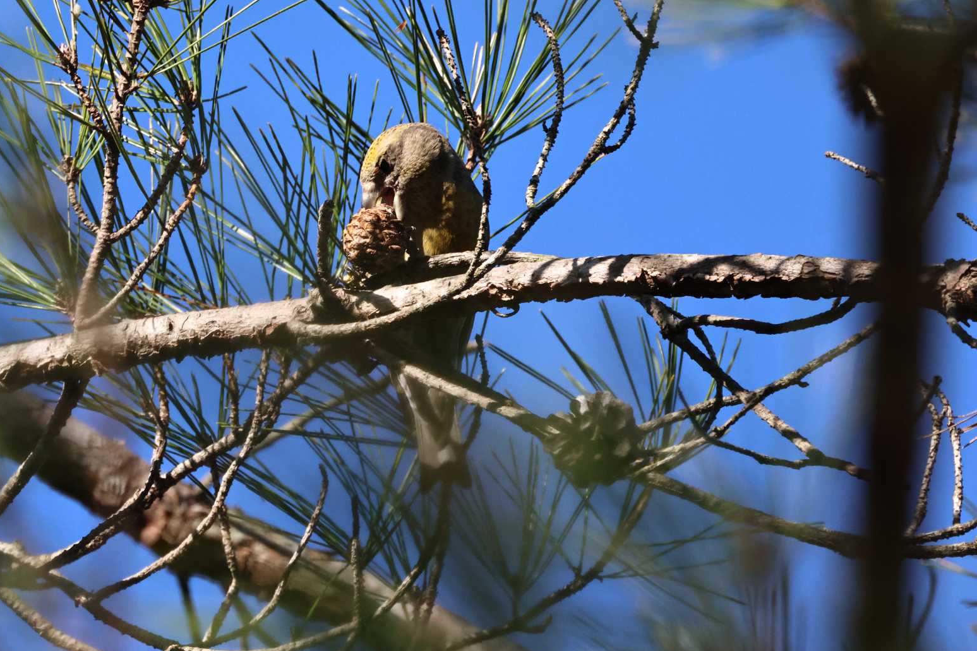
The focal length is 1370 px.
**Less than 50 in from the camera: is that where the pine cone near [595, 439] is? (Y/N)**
Y

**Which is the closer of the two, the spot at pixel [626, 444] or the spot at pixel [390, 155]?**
the spot at pixel [626, 444]

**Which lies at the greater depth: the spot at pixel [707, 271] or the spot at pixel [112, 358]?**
the spot at pixel [112, 358]

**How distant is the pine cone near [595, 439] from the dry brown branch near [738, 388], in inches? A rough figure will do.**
approx. 3 in

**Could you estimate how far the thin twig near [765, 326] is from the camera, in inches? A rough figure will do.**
approx. 22 in

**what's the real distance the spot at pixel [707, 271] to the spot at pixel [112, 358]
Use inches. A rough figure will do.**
approx. 11 in

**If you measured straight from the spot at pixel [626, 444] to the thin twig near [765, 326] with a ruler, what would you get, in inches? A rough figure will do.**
approx. 3 in

